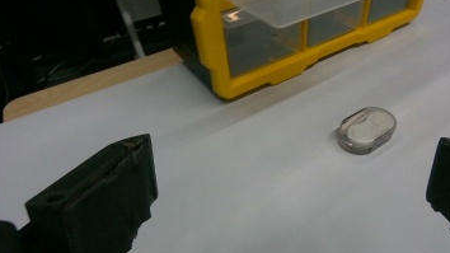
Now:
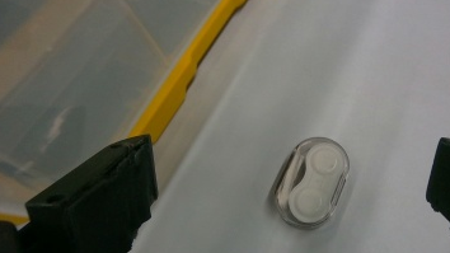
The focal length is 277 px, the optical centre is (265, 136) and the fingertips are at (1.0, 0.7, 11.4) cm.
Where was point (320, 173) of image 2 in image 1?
[375, 124]
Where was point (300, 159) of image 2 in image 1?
[365, 114]
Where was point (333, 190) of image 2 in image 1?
[380, 134]
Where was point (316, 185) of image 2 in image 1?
[369, 127]
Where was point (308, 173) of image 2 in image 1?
[367, 121]
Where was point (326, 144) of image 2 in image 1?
[385, 113]
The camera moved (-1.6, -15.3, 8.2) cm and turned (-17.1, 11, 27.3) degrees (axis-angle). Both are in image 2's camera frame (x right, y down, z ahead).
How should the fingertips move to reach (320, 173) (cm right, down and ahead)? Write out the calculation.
Same point in image 1: (375, 124)
Lens distortion: small
Without the rotation = (375, 124) rotated by (17.1, -11, -27.3) degrees = (287, 4)
Disparity in y = 4 - 173 = -169 px
Pixels from centre = 4 - 136 = -132 px
Depth = (focal length * move down - pixels from centre * move ahead) / disparity = (277 * (-15.3) - (-132) * 8.2) / (-169) = (-4238.1 - (-1082.4)) / (-169) = -3155.7 / (-169) = 18.7 cm
Right of the camera = (x - centre x) * depth / focal length = (320 - 265) * 18.7 / 277 = 3.7 cm
Down from the camera = (y - centre y) * depth / focal length = (173 - 136) * 18.7 / 277 = 2.5 cm
Offset = (right, down, depth) - fingertips = (3.7, 2.5, 18.7) - (1.0, 0.7, 11.4) = (2.7, 1.8, 7.3) cm
Would the fingertips close on that exact spot? no
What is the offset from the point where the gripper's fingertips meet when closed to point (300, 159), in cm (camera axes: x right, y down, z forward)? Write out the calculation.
Same point in image 1: (365, 114)
Lens distortion: small
Without the rotation = (365, 114) rotated by (17.1, -11, -27.3) degrees = (274, -2)
Disparity in y = -2 - 159 = -161 px
Pixels from centre = -2 - 136 = -138 px
Depth = (focal length * move down - pixels from centre * move ahead) / disparity = (277 * (-15.3) - (-138) * 8.2) / (-161) = (-4238.1 - (-1131.6)) / (-161) = -3106.5 / (-161) = 19.3 cm
Right of the camera = (x - centre x) * depth / focal length = (300 - 265) * 19.3 / 277 = 2.4 cm
Down from the camera = (y - centre y) * depth / focal length = (159 - 136) * 19.3 / 277 = 1.6 cm
Offset = (right, down, depth) - fingertips = (2.4, 1.6, 19.3) - (1.0, 0.7, 11.4) = (1.4, 0.9, 7.9) cm
Would the fingertips close on that exact spot? no
